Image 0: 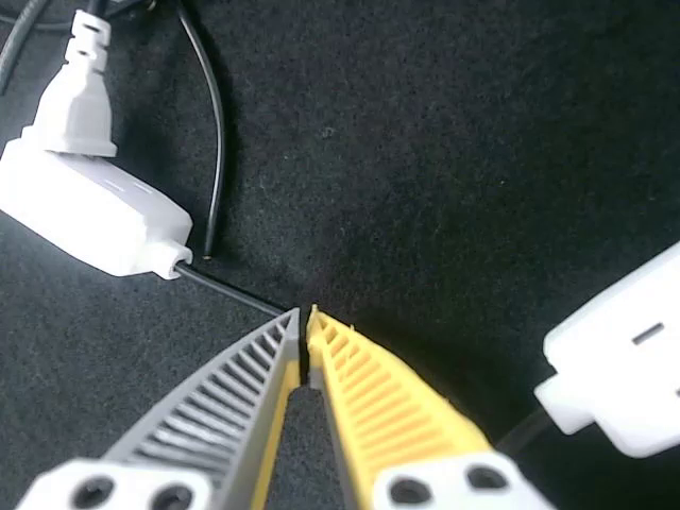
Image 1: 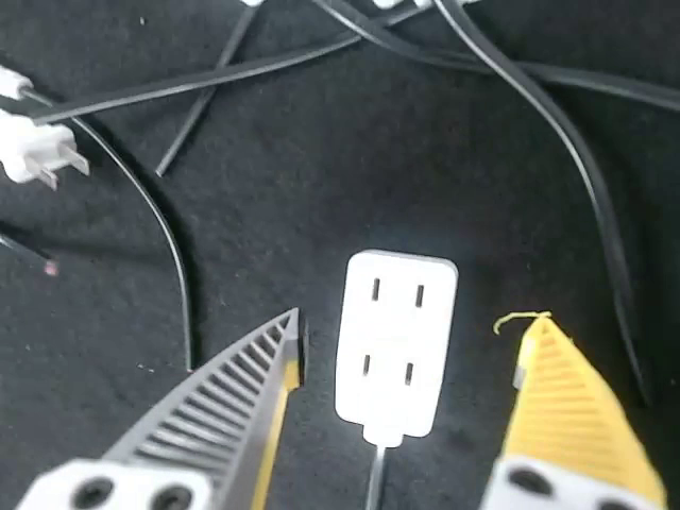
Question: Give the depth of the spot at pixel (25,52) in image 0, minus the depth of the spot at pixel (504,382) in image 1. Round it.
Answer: 3 cm.

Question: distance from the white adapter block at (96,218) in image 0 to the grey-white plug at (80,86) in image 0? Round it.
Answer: About 4 cm.

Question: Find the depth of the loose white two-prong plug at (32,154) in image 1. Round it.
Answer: About 16 cm.

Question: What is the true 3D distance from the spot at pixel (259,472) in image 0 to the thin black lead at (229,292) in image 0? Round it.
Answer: About 6 cm.

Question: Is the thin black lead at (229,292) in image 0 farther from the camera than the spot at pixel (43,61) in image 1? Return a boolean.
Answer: False

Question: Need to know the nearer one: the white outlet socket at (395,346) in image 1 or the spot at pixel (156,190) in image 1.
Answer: The white outlet socket at (395,346) in image 1.

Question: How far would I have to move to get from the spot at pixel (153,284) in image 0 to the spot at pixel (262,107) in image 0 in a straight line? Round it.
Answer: About 7 cm.

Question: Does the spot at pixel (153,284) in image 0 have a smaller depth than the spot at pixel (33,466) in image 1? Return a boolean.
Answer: True

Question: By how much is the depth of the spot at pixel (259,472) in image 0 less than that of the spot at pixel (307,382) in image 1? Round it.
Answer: 7 cm.

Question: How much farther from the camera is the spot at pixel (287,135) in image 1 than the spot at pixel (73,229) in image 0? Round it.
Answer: 3 cm.

